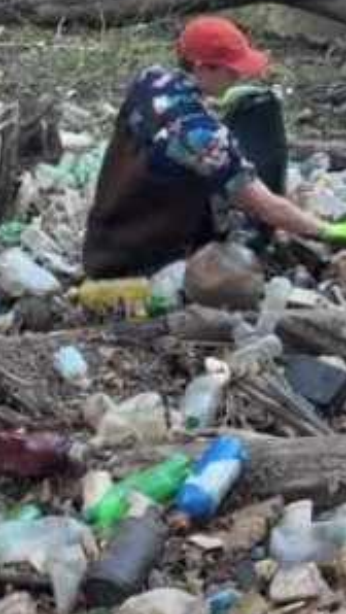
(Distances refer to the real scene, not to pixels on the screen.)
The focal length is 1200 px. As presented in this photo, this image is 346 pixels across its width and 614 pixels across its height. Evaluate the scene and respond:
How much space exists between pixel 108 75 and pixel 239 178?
12.9ft

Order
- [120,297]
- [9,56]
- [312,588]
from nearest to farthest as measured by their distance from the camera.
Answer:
1. [312,588]
2. [120,297]
3. [9,56]

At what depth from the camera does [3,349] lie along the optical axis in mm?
2777

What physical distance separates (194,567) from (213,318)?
1.01m

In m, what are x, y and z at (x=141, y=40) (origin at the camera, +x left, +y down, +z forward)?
(0.22, -1.78, 7.93)

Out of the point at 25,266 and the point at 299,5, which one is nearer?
the point at 25,266

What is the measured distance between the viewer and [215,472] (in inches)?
84.4

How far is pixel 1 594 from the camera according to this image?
204cm

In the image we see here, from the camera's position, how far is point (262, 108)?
3663 mm

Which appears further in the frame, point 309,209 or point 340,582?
point 309,209

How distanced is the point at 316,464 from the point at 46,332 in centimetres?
115

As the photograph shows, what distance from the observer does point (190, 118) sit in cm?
324

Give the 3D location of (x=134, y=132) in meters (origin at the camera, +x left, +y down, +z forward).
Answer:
(0.11, -0.48, 3.35)

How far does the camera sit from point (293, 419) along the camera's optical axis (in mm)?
2479

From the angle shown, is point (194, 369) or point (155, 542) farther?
point (194, 369)

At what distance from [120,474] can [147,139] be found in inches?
51.1

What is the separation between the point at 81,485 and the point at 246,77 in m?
1.49

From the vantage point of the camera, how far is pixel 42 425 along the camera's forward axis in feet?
8.21

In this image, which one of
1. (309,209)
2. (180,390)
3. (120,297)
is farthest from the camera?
(309,209)

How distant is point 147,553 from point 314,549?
0.88ft

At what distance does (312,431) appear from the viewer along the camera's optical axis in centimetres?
245

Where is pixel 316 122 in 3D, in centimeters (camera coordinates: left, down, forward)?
(-72, -93, 600)

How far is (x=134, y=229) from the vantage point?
136 inches
